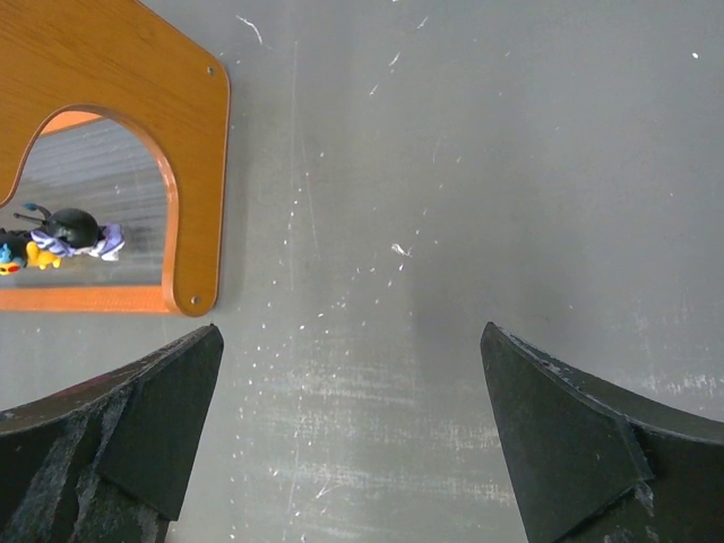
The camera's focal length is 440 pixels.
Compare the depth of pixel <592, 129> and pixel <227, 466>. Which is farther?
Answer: pixel <227, 466>
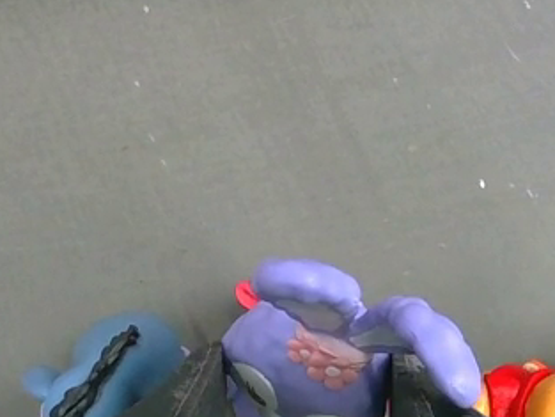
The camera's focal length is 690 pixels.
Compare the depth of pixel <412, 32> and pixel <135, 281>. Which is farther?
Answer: pixel <412, 32>
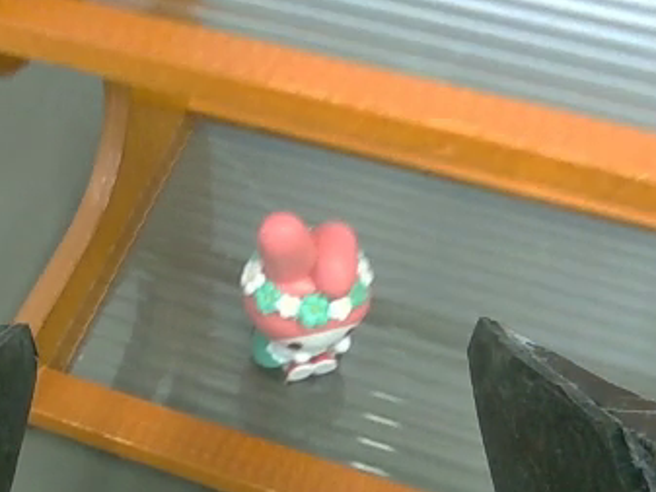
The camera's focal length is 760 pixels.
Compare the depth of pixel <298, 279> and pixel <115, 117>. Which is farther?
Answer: pixel <115, 117>
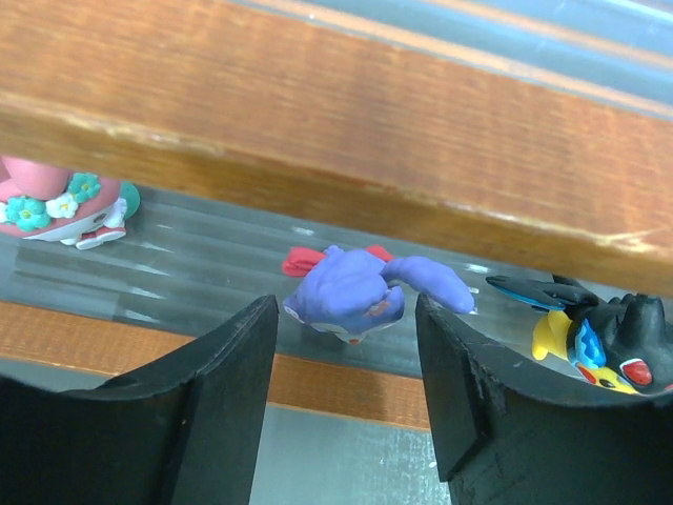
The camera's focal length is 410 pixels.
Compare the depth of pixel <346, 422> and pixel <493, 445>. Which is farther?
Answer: pixel <346, 422>
